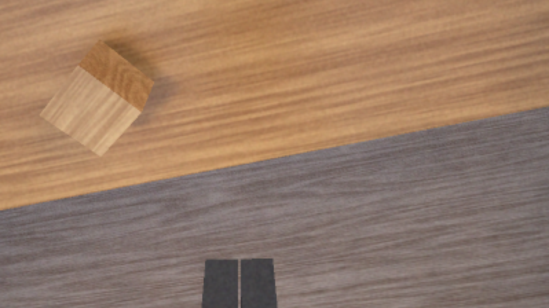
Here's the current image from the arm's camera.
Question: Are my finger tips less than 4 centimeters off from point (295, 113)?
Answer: No.

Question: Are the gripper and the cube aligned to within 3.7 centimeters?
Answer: No.

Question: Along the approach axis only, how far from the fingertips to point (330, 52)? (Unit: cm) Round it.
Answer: About 6 centimeters.

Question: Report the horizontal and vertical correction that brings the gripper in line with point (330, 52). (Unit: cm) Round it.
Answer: Right 3 centimeters, up 5 centimeters.

